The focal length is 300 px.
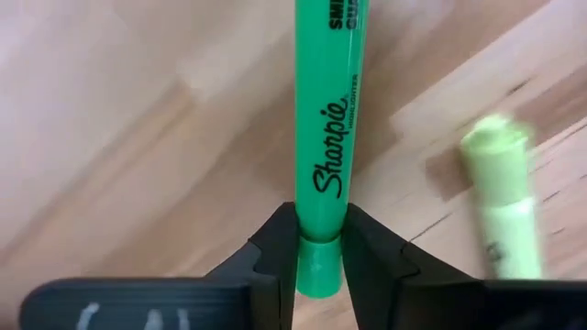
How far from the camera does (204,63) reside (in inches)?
3.93

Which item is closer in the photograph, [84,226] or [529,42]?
[529,42]

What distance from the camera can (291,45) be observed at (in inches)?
3.85

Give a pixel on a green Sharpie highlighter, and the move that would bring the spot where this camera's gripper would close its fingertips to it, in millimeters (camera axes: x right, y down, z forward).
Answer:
[323, 137], offset (-2, -27, -28)

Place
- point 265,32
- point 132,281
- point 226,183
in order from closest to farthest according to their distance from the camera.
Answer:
point 132,281 < point 265,32 < point 226,183

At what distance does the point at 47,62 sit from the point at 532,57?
0.538 ft

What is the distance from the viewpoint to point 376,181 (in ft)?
0.385

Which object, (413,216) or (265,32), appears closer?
(265,32)

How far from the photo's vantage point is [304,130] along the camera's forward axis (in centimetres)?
8.3

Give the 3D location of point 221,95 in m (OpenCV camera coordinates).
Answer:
(-0.026, -0.025, 0.104)

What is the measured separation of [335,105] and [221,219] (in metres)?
0.073

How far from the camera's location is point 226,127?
10.9cm

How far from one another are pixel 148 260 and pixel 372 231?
0.339 ft

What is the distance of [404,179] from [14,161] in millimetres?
151

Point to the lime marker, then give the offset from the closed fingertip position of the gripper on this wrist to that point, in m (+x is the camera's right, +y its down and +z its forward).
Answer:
(502,202), offset (0.064, -0.007, -0.005)

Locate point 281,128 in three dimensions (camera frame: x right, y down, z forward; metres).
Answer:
(-0.005, -0.014, 0.109)

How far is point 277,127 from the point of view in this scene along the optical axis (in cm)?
10.9

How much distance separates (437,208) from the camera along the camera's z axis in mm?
122

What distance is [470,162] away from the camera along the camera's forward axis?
0.345ft
